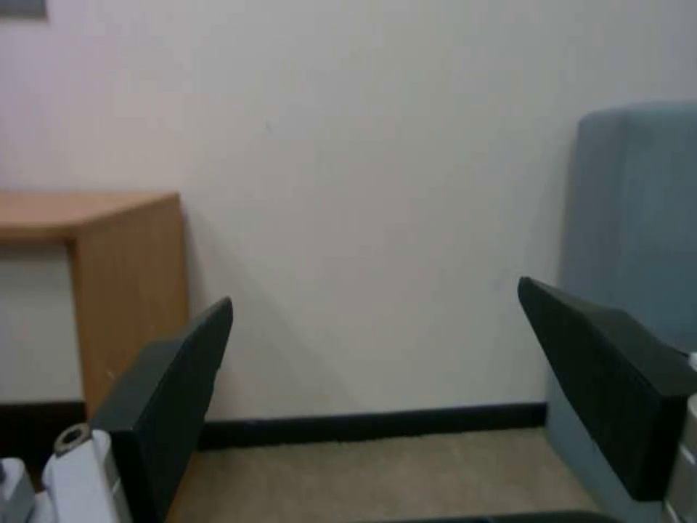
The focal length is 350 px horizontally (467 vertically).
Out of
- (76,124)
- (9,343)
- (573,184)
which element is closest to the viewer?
(9,343)

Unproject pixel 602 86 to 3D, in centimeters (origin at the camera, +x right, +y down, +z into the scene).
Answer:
(54.8, -28.7, 76.0)

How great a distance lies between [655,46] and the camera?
755 millimetres

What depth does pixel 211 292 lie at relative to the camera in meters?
0.761

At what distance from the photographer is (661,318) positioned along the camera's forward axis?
0.660 m

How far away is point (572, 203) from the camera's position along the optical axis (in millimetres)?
760

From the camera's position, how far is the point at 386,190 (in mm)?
759

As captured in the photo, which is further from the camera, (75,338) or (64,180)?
(64,180)

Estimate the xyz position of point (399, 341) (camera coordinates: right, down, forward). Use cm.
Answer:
(11.5, 13.7, 82.7)

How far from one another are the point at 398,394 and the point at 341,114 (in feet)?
1.652

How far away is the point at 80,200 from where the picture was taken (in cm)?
57.7

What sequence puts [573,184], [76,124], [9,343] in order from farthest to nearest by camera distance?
1. [573,184]
2. [76,124]
3. [9,343]

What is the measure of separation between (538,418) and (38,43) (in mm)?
1249

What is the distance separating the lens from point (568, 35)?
734 millimetres

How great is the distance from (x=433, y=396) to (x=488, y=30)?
2.052 feet

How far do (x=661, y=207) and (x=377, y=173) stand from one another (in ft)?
1.698

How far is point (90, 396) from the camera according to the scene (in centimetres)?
42.6

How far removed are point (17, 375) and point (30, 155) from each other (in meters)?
0.431

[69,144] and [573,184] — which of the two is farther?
[573,184]

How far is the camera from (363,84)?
2.348 feet

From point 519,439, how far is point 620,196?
49.8 cm

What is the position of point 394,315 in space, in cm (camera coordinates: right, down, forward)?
(10.1, 9.1, 81.4)

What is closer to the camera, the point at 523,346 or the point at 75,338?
the point at 75,338
